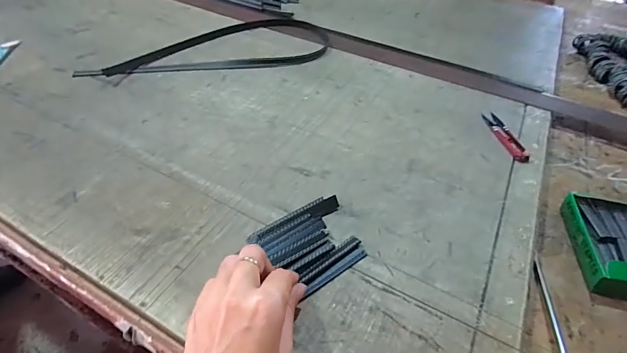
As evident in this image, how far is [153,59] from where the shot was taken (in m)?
0.569

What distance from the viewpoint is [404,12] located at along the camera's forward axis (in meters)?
0.798

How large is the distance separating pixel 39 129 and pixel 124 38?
268mm

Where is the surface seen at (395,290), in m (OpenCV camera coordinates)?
(0.072, 0.101, 0.315)

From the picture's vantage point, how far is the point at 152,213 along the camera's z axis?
360mm

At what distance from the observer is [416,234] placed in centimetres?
35.9

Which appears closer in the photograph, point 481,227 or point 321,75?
point 481,227

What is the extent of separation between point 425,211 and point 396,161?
0.081 m

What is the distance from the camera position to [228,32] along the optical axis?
2.160 ft

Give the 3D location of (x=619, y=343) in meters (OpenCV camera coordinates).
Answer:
(0.275, 0.150, 0.320)

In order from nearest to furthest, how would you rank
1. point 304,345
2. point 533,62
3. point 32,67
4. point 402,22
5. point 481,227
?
point 304,345, point 481,227, point 32,67, point 533,62, point 402,22

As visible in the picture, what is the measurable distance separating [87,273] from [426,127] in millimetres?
422

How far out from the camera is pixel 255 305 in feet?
0.708

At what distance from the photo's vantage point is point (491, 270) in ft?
1.096

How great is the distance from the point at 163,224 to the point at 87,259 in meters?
0.069

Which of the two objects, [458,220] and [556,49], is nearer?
[458,220]

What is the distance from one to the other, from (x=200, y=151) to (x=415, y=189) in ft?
0.848

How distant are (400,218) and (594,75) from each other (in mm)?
565

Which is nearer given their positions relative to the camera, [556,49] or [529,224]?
[529,224]

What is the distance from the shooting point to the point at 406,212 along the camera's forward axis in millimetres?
379

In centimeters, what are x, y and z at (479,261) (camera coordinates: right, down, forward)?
(15.9, 8.2, 34.0)

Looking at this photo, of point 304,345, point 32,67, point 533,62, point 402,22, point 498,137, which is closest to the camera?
point 304,345

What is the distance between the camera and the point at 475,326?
0.968 feet
